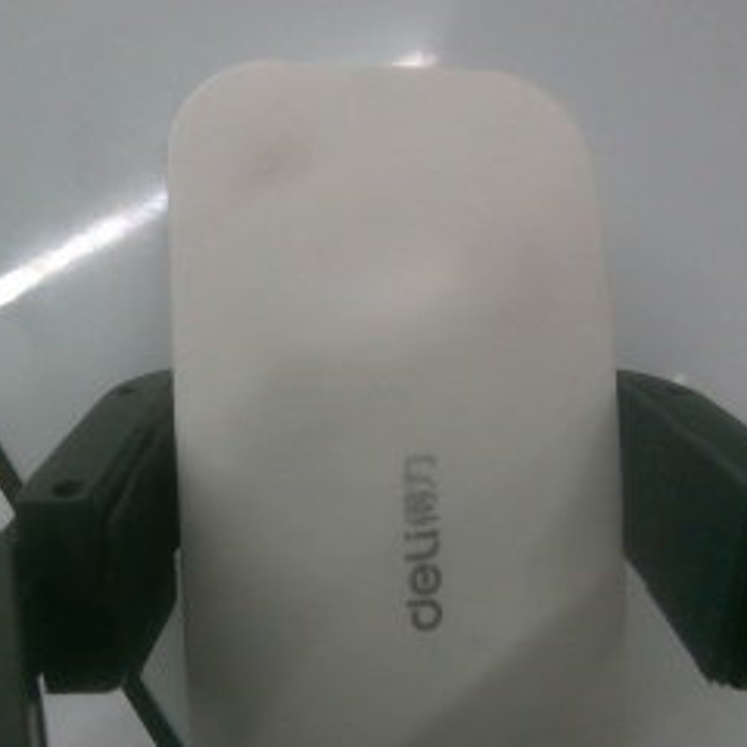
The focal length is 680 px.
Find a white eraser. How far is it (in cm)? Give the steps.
Position in the image: (396, 353)
Opposite edges: (179, 411), (614, 398)
Size in pixels = √((614 - 179)² + (411 - 398)²) = 435 px
True size ≈ 6.0 cm
Depth = focal length · true size / size in pixels = 680 · 6.0 / 435 = 9.4 cm
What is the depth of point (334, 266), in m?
0.090
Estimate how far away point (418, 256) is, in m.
0.092
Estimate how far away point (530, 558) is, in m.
0.090
